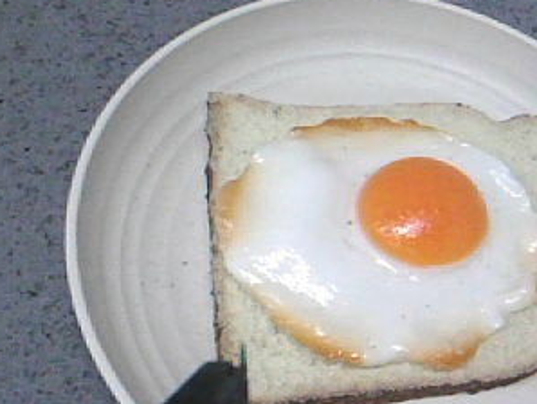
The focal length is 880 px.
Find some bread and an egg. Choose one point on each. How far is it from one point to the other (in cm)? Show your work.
Bread: at (292, 377), depth ≈ 24.9 cm
Egg: at (388, 242), depth ≈ 27.0 cm
Offset in the image plane ≈ 4.6 cm
Depth offset = 27.0 - 24.9 = 2.1 cm
Straight-line distance = √(offset in the image plane² + depth offset²) = √(4.6² + 2.1²) = 5.1 cm
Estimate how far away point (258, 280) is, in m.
0.255
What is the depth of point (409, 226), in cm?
27.3
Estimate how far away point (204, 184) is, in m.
0.292
